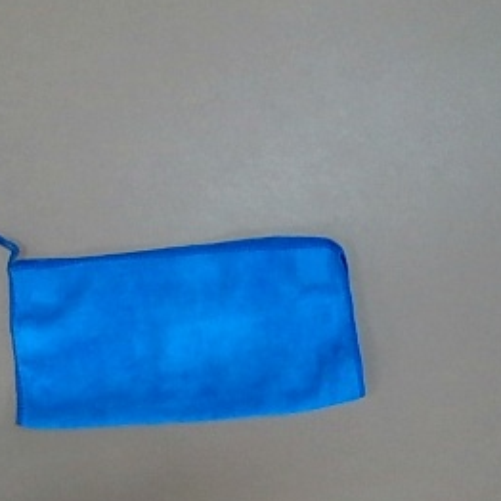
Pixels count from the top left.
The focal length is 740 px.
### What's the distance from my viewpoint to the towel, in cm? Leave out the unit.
64.0

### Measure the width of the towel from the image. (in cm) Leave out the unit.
15.0

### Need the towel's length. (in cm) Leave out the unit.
29.7

